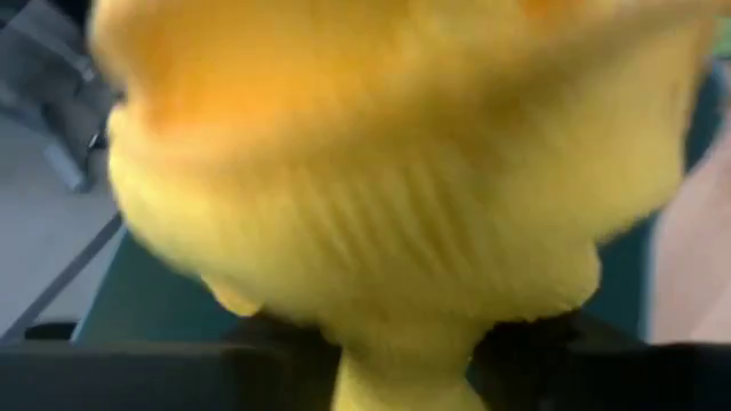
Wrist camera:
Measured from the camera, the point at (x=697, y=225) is 19.5cm away.
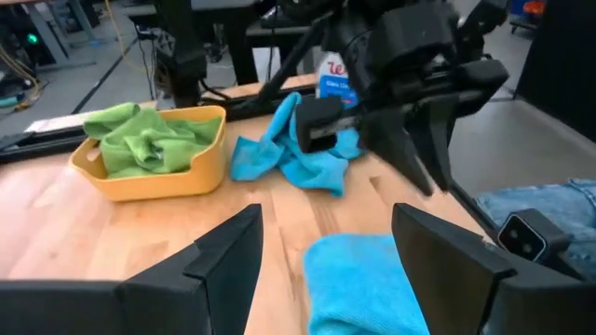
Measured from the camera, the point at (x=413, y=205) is 40.0cm away.
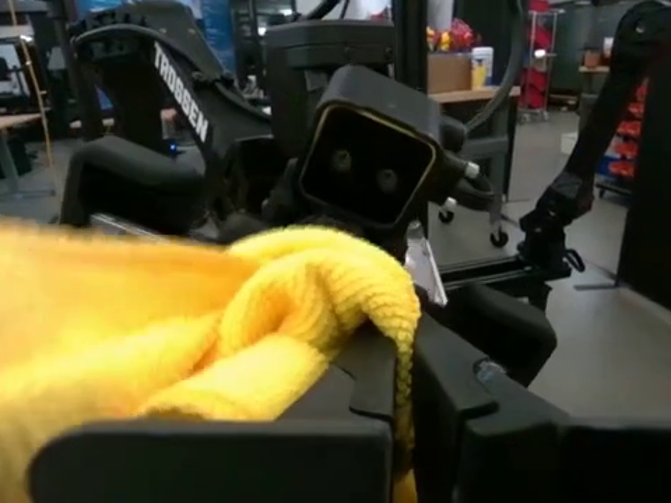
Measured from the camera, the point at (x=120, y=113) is 44.4cm away.
